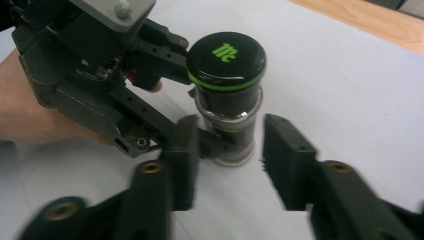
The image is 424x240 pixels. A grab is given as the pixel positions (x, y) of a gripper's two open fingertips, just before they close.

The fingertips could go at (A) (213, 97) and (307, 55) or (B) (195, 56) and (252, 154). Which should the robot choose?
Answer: B

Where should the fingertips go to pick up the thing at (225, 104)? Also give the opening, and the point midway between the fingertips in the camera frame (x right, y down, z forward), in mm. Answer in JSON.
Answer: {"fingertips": [[176, 112], [275, 75]], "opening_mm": 66, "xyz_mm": [10, -16, 133]}

